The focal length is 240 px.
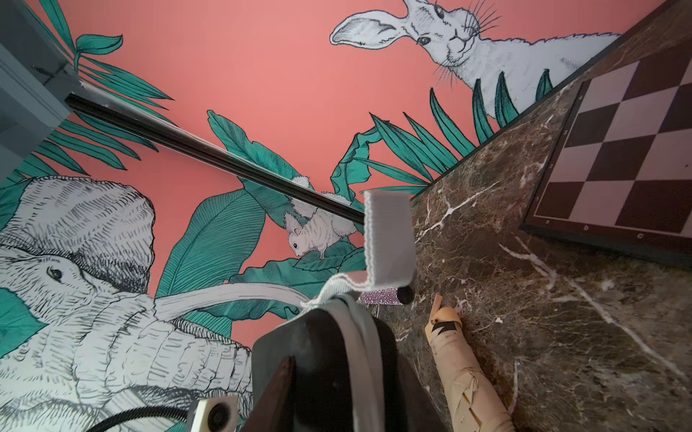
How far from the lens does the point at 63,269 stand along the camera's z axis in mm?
549

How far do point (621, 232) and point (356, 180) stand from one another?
521 millimetres

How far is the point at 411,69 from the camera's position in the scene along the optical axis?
37.3 cm

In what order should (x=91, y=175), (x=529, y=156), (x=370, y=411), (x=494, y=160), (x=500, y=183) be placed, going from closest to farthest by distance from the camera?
(x=370, y=411)
(x=529, y=156)
(x=500, y=183)
(x=494, y=160)
(x=91, y=175)

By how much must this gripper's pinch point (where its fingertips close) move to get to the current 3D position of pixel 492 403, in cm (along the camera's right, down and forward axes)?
(13.5, 10.2, 12.3)

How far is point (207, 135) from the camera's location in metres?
0.71

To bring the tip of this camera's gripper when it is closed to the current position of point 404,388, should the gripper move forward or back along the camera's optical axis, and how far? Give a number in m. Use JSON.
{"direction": "back", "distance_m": 0.027}

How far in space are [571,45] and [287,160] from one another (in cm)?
58.0

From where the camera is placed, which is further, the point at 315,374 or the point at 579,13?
the point at 579,13

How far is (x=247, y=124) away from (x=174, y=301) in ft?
1.46

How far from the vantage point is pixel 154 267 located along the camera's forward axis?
0.60 m

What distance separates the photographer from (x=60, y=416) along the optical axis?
1.599 ft

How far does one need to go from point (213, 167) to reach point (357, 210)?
45.1 centimetres

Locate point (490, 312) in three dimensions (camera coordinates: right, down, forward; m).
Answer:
(0.172, 0.098, 0.282)

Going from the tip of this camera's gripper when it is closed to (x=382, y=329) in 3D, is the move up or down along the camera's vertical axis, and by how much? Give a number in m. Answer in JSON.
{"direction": "up", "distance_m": 0.018}

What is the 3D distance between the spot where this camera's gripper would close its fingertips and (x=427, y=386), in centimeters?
31.8

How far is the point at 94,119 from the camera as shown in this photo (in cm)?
66.1

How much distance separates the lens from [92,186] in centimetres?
61.3

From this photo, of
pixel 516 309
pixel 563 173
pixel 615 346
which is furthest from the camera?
pixel 516 309

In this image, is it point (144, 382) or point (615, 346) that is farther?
point (144, 382)

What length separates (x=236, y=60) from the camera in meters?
0.47

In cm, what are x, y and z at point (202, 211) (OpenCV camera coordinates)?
(-38.9, -2.8, 67.3)

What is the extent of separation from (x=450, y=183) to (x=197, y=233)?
633mm

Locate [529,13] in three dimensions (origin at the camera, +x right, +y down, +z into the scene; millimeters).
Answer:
(212, -221, 275)

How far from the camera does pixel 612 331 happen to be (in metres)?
0.18

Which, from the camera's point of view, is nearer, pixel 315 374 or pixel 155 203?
pixel 315 374

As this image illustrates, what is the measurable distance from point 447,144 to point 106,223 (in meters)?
0.81
